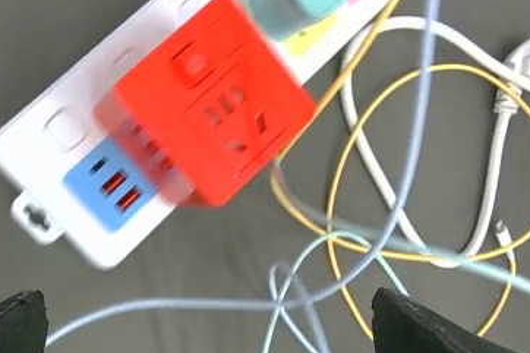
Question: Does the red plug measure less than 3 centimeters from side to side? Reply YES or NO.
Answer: NO

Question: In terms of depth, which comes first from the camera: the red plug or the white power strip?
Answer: the red plug

